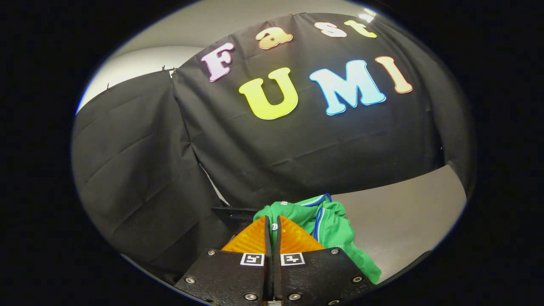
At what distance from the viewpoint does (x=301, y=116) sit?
732 mm

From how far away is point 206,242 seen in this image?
0.746m

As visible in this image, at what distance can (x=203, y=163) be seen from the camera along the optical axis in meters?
0.853

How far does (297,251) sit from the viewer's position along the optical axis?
0.254 ft

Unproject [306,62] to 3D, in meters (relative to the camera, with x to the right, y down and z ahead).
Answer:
(0.171, -0.615, 0.584)

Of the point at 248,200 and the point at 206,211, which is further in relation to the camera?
the point at 248,200

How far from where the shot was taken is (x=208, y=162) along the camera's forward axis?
85.6 cm

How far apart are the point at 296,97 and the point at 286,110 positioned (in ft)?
0.350

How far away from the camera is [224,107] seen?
30.40 inches

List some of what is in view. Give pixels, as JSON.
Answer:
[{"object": "plain pale room wall", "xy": [140, 61]}]

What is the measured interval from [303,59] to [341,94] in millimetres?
317

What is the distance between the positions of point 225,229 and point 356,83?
1.373 meters

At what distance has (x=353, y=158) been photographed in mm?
727

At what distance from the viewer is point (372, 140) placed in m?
0.646

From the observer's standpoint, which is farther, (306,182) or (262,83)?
(306,182)

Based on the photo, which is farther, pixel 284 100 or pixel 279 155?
pixel 279 155

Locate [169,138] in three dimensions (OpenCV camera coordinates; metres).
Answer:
(-0.711, -0.153, 0.722)

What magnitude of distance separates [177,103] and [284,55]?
0.841m
